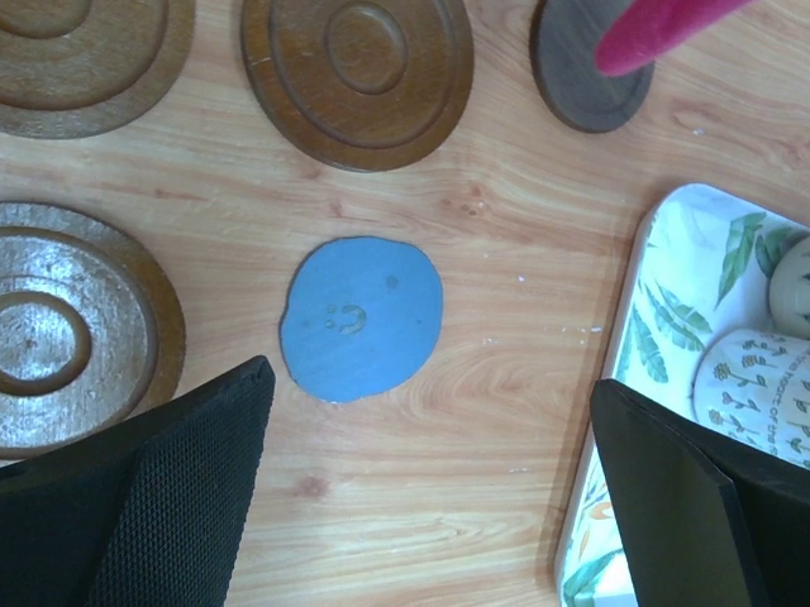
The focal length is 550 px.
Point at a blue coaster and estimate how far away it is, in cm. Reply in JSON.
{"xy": [362, 319], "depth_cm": 27.4}
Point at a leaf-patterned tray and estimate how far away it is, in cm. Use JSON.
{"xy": [713, 240], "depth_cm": 38.3}
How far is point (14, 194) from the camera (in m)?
0.203
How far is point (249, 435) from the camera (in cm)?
13.0
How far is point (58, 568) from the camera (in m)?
0.065
